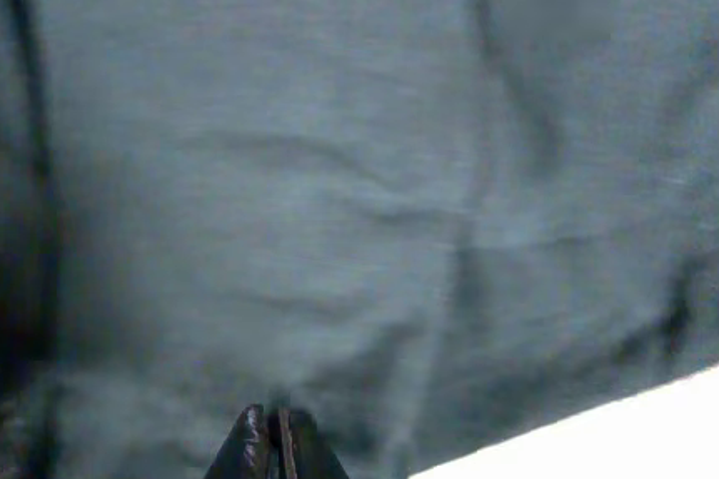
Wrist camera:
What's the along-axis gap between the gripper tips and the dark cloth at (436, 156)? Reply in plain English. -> The approach depth from the fingertips to the dark cloth at (436, 156) is about 45mm.
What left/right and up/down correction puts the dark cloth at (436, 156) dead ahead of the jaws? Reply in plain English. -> In the plane perpendicular to the gripper's axis, the tool must move to align with the dark cloth at (436, 156) by 33mm to the right and 37mm up.
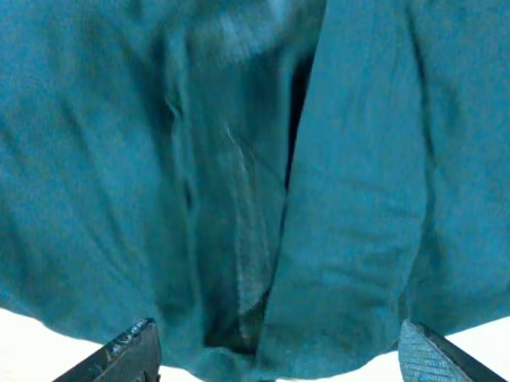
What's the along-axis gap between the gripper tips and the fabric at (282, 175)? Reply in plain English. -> The approach depth from the fingertips to the fabric at (282, 175) is about 136mm.
